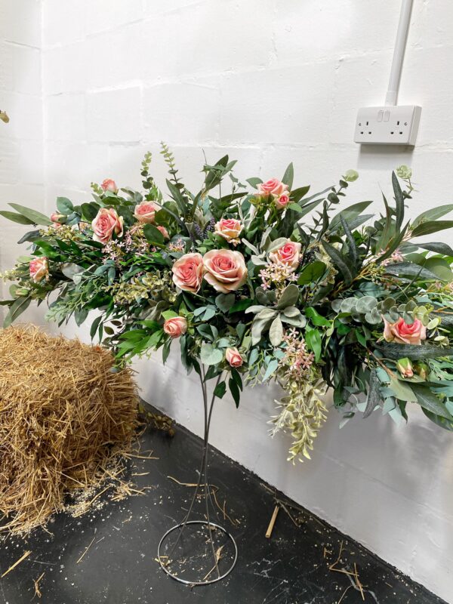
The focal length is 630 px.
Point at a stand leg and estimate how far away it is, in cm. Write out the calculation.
Position in the image: (208, 499)
Opposite edges: (195, 583), (201, 365)
Apparent size = sqrt((201 - 195)^2 + (583 - 365)^2) = 218 px
Real size: about 57.4 cm
Distance = focal length * real size / apparent size = 630 * 57.4 / 218 = 165.9 cm
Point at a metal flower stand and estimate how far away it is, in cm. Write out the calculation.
Position in the image: (201, 534)
Opposite edges: (194, 585), (201, 365)
Apparent size = sqrt((201 - 194)^2 + (585 - 365)^2) = 220 px
Real size: about 57.8 cm
Distance = focal length * real size / apparent size = 630 * 57.8 / 220 = 165.5 cm
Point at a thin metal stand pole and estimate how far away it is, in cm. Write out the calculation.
Position in the image: (202, 467)
Opposite edges: (202, 366), (219, 574)
Apparent size = sqrt((219 - 202)^2 + (574 - 366)^2) = 209 px
Real size: about 54.8 cm
Distance = focal length * real size / apparent size = 630 * 54.8 / 209 = 165.2 cm
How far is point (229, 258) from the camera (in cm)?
119.5
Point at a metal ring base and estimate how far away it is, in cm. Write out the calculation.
Position in the image: (203, 580)
Opposite edges: (157, 554), (237, 554)
Apparent size = 237 - 157 = 80 px
Real size: about 20.3 cm
Distance = focal length * real size / apparent size = 630 * 20.3 / 80 = 159.9 cm
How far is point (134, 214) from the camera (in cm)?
136.0
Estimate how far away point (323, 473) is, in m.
1.772
